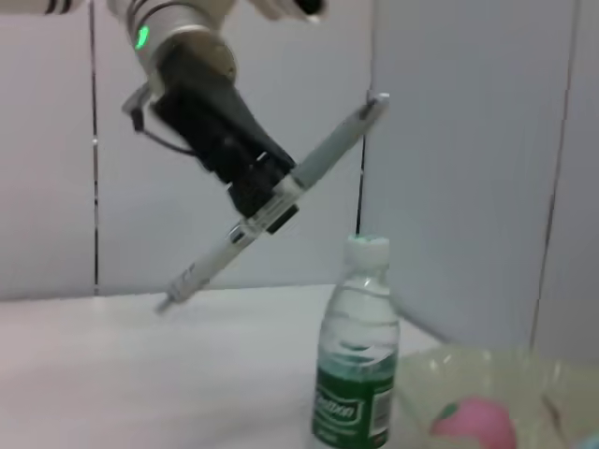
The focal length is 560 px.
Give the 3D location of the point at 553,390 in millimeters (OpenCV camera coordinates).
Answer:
(225, 150, 519)

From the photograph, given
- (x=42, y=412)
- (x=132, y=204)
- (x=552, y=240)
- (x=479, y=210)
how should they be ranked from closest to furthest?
(x=42, y=412) → (x=552, y=240) → (x=479, y=210) → (x=132, y=204)

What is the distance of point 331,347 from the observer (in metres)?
0.41

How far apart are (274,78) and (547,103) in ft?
1.34

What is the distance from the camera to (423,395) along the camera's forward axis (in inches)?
20.17

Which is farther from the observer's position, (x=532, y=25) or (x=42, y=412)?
(x=532, y=25)

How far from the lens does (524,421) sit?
1.707 feet

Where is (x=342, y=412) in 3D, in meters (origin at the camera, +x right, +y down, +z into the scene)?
(0.026, 0.133, 0.405)

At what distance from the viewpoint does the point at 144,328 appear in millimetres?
685

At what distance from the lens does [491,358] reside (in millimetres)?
553

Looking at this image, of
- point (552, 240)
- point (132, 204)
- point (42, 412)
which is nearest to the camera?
point (42, 412)

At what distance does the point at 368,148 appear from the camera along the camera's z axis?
3.020 feet

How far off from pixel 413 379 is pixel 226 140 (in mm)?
281

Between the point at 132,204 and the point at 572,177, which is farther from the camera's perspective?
the point at 132,204

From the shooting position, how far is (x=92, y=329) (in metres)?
0.67

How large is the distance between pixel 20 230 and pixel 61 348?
20.3 cm

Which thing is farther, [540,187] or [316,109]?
[316,109]

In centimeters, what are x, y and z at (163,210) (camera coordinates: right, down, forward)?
(-20.3, -2.3, 81.1)

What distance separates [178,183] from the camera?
812mm

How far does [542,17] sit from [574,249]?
9.16 inches

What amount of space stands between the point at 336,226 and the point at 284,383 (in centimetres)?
39.9

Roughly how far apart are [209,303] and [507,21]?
514 mm

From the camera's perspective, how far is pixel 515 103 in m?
0.61
